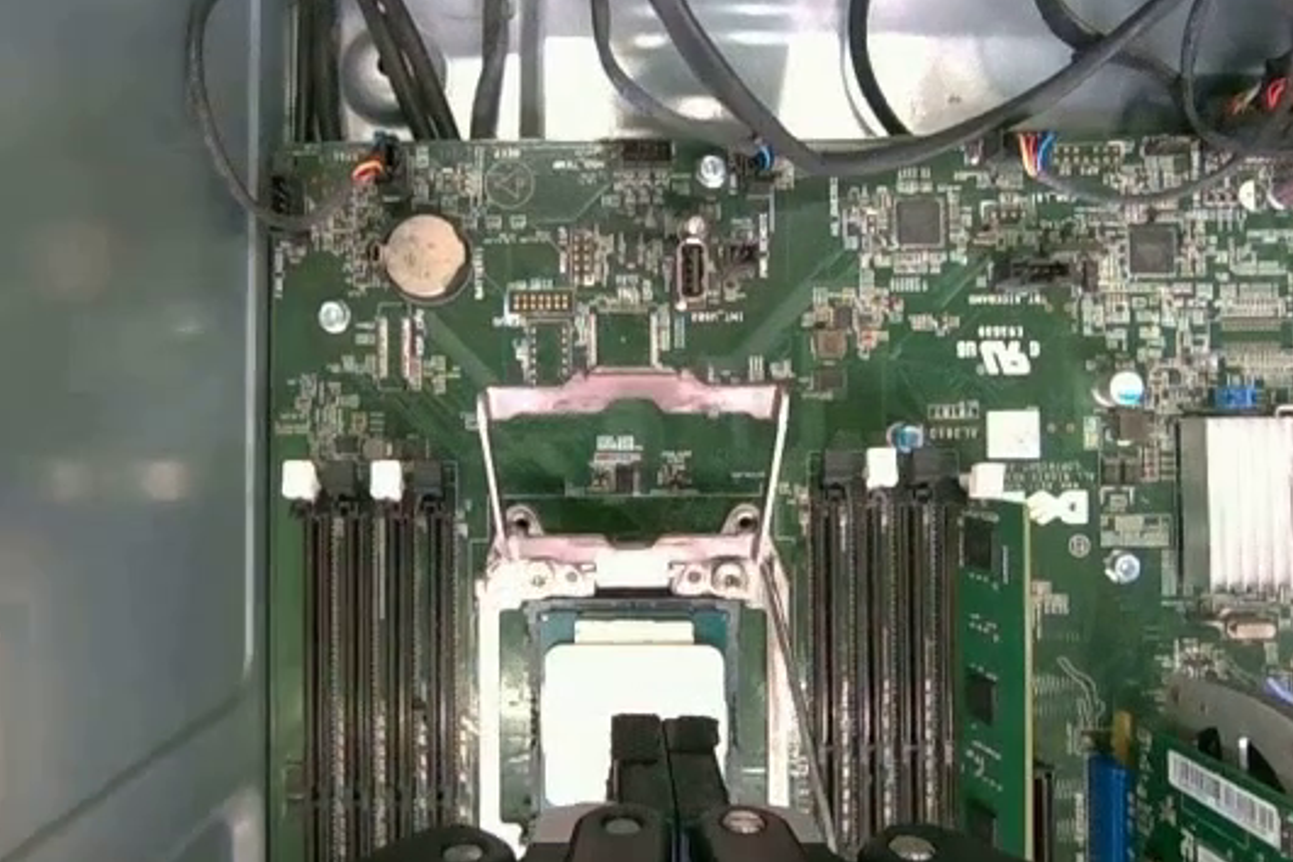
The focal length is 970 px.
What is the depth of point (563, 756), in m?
0.23
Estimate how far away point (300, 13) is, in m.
0.26
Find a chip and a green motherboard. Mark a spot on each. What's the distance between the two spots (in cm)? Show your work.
Chip: at (919, 217), depth ≈ 24.1 cm
Green motherboard: at (941, 371), depth ≈ 23.9 cm
Gap across the image ≈ 3.9 cm
Depth gap = 24.1 − 23.9 = 0.2 cm
Straight-line distance = √(gap across the image² + depth gap²) = √(3.9² + 0.2²) = 3.9 cm
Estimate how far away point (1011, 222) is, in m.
0.24
